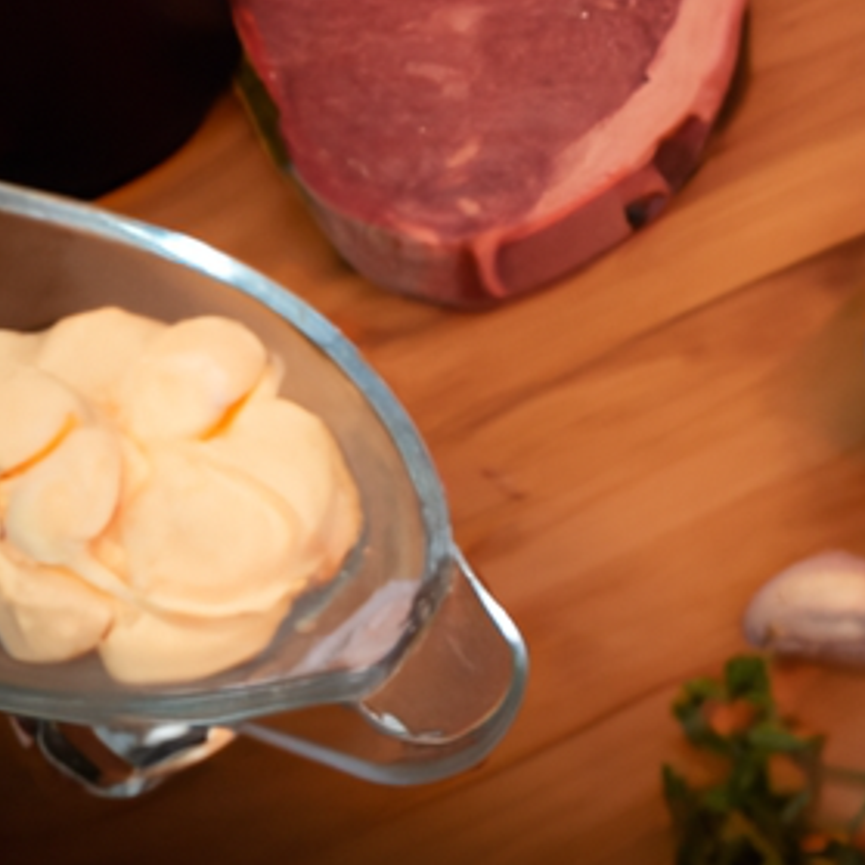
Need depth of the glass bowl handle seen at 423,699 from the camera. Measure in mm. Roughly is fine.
Estimated at 381mm.
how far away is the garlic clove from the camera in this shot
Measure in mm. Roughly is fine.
390mm from the camera.
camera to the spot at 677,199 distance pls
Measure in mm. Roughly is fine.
About 427mm from the camera.
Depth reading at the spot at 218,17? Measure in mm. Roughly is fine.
419mm, roughly.
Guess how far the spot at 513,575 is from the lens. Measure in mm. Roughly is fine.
Roughly 399mm from the viewpoint.
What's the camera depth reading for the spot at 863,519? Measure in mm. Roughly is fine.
404mm, roughly.
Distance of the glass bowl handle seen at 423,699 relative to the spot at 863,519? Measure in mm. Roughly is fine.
Best guess: 72mm.
